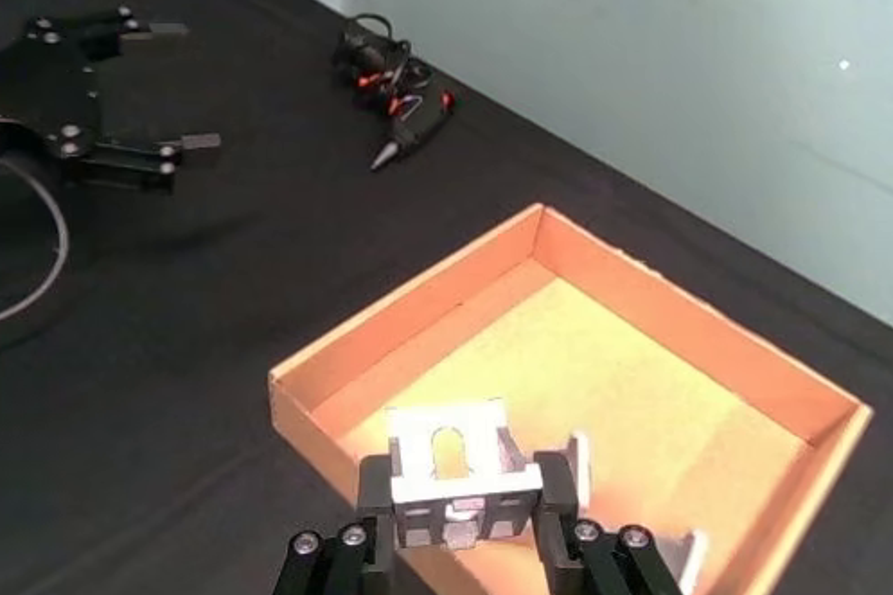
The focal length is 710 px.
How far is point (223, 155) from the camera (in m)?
0.500
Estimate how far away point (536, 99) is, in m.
0.927
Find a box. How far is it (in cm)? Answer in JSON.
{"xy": [721, 435], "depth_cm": 35.7}
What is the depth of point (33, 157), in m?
0.325
